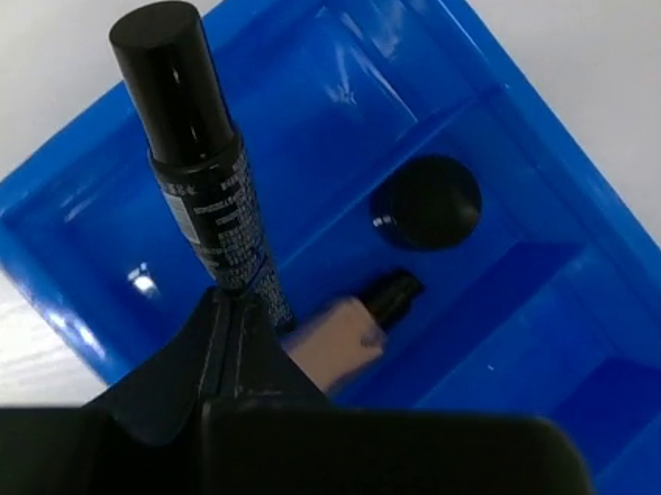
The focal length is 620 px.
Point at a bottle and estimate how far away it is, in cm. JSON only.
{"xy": [199, 161], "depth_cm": 10.7}
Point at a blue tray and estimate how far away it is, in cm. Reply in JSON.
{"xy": [358, 67], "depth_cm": 30.8}
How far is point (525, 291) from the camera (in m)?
0.271
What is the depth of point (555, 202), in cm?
26.4
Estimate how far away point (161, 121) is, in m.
0.101
